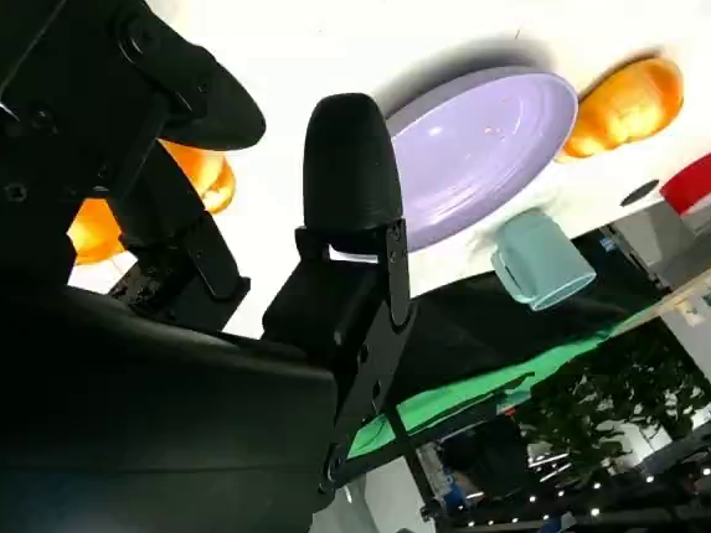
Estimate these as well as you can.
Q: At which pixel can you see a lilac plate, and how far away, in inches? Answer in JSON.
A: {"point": [483, 144], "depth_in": 14}
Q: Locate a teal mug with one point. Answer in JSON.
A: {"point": [539, 262]}
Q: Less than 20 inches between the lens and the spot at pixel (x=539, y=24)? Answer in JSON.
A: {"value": true}
